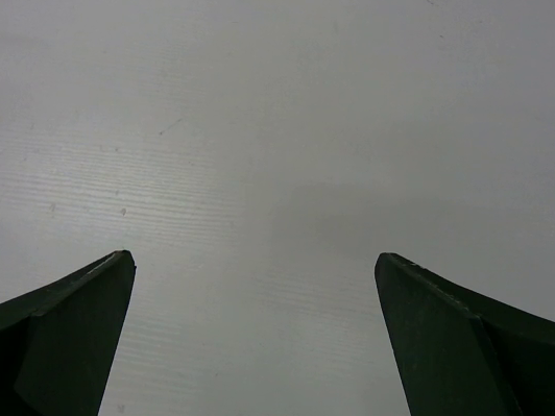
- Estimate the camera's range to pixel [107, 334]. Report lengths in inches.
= 4.9
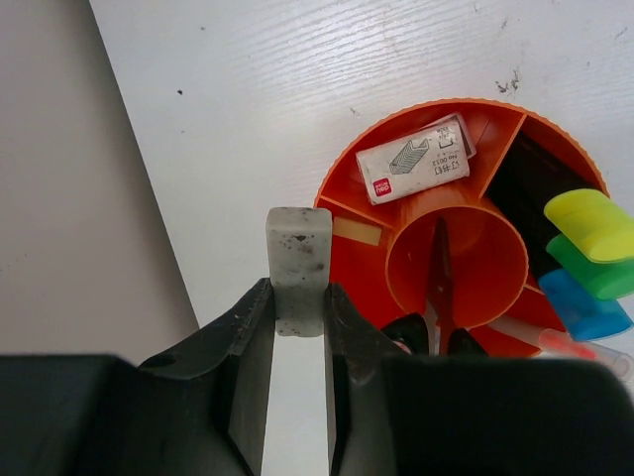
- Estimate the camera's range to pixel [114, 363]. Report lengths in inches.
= 1.6
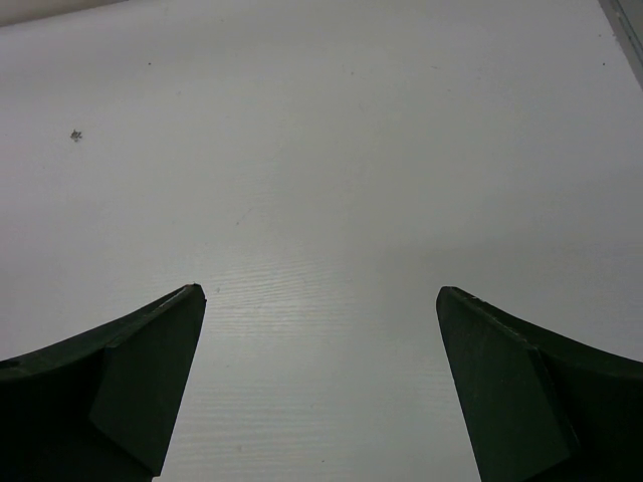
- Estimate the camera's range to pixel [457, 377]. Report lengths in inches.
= 5.0
